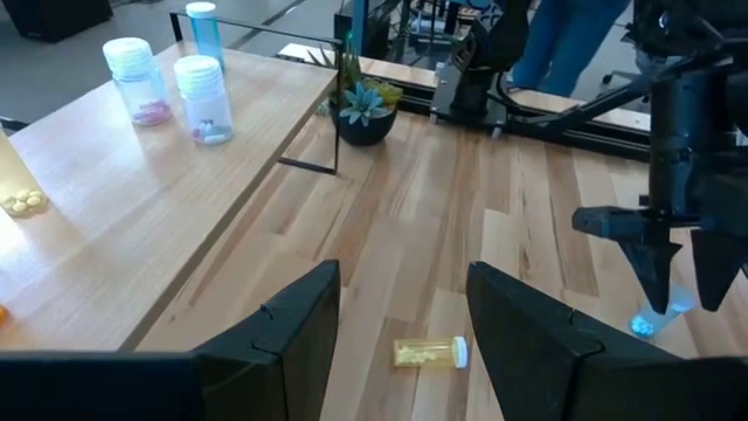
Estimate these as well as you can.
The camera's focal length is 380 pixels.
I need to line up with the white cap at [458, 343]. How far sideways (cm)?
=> right: 6.3
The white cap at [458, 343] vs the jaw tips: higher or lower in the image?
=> lower
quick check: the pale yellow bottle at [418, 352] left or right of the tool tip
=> right
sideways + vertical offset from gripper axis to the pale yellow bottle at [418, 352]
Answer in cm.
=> right: 2.9, then down: 18.6
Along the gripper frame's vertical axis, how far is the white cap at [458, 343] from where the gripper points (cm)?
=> down: 17.1
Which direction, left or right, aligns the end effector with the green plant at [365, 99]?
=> left
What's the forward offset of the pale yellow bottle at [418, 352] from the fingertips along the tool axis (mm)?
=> 191
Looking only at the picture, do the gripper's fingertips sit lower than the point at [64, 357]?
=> no
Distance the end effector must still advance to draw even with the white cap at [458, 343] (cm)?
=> 18.4
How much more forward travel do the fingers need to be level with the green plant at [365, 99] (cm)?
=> 43.2
